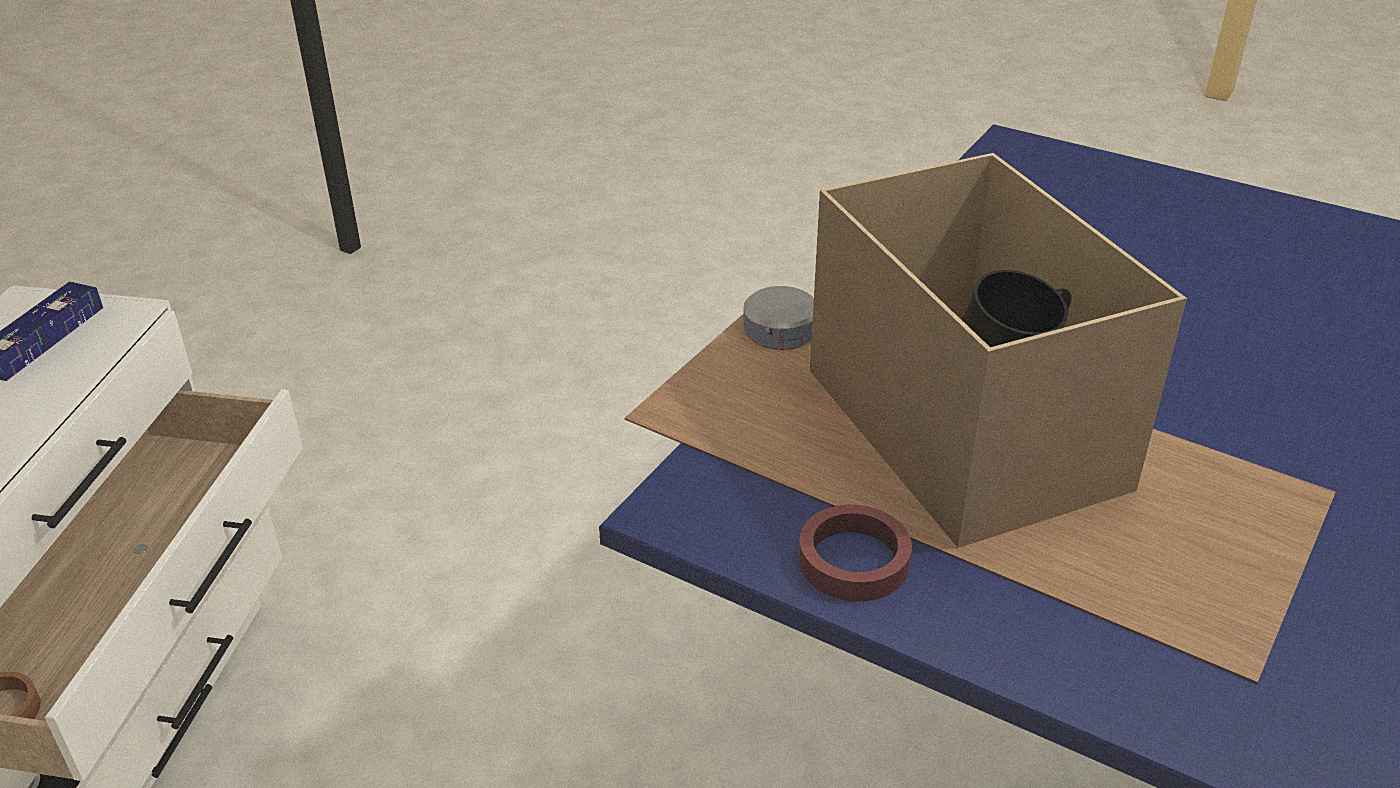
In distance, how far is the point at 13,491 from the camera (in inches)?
61.49

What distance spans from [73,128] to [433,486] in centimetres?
204.0

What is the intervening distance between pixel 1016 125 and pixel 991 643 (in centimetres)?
288.9

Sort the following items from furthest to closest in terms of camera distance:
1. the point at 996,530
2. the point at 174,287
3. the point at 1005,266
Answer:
1. the point at 174,287
2. the point at 1005,266
3. the point at 996,530

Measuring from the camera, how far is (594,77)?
158.33 inches

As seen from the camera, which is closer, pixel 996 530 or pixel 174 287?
pixel 996 530

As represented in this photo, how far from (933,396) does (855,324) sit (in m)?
0.145

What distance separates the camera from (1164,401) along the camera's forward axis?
4.490ft

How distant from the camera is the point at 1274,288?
5.062 ft

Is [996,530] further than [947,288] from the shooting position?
No

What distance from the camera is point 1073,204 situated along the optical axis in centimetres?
170.8

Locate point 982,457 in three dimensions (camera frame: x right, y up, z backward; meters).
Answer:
(0.245, -0.055, -1.131)

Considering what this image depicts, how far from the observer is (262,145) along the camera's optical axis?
366.0 cm

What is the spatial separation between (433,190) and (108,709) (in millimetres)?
2108

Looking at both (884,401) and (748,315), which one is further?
(748,315)

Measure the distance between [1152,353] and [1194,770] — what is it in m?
0.356

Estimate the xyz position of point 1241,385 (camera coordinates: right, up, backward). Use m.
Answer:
(0.578, 0.009, -1.390)

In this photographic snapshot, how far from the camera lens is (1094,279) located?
122.6 cm

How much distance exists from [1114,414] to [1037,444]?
81 mm

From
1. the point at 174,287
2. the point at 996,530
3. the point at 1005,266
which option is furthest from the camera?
the point at 174,287

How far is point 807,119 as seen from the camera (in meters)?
3.775

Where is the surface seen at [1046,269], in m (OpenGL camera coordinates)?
(0.345, 0.124, -1.295)

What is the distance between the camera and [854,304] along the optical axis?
4.161 ft
